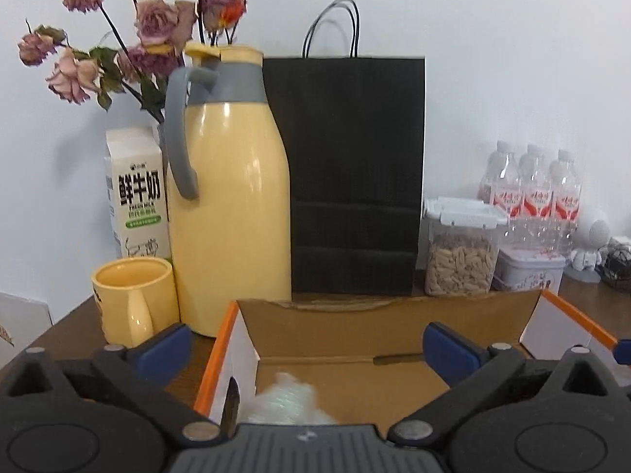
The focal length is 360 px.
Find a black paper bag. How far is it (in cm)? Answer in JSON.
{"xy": [349, 118], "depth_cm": 45.2}
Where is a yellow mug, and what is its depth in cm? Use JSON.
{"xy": [136, 298], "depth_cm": 31.4}
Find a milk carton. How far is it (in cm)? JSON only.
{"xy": [134, 158], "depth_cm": 42.5}
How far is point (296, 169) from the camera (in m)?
0.481
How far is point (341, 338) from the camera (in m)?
0.335
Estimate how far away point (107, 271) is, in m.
0.370
